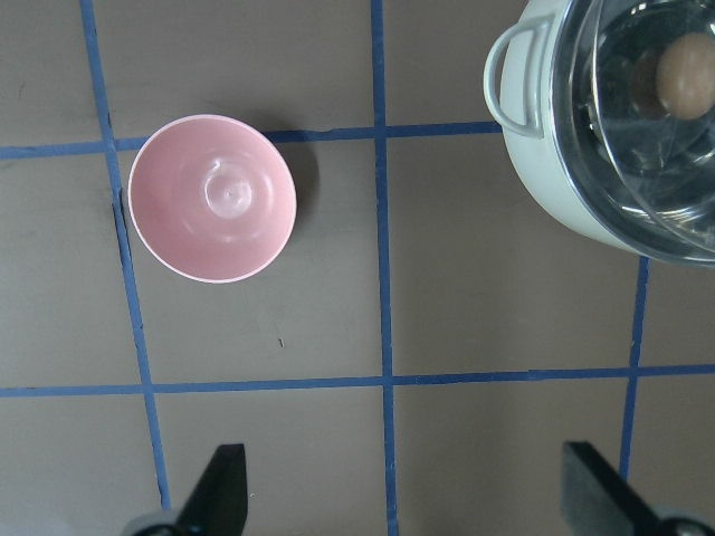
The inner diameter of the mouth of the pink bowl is 4.9 in.
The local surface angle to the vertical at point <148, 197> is 31°.
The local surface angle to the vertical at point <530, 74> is 16°.
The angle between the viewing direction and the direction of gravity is 15°.
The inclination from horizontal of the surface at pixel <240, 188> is 1°.
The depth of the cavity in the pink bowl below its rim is 1.8 in.
